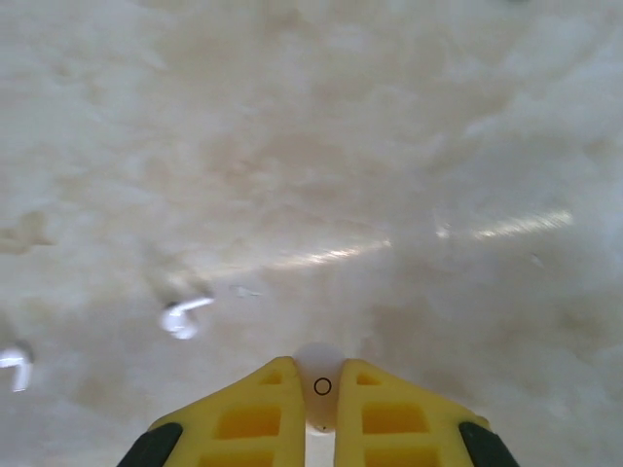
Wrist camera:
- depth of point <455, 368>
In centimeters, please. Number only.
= 19.5
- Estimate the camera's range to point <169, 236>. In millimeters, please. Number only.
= 231
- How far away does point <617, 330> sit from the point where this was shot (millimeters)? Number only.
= 177
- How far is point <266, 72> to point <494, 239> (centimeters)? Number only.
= 15.1
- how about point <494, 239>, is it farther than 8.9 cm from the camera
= yes
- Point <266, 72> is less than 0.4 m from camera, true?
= yes
